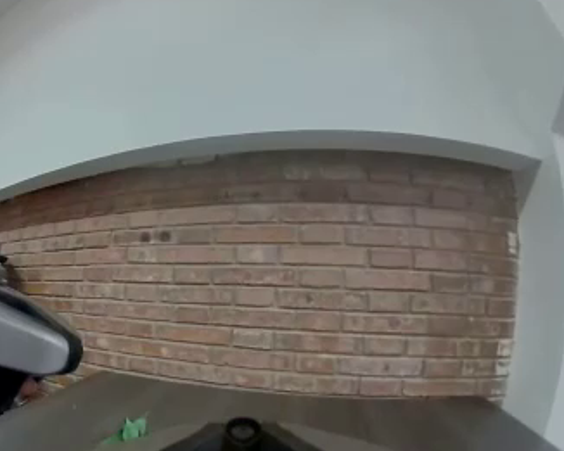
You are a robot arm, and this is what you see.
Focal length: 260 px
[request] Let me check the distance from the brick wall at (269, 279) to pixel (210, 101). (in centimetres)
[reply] 50.0
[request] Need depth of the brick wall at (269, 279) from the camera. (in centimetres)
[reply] 70.1
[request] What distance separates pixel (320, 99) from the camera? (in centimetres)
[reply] 65.5
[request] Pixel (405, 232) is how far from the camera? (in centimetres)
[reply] 70.8
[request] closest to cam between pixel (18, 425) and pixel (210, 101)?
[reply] pixel (18, 425)
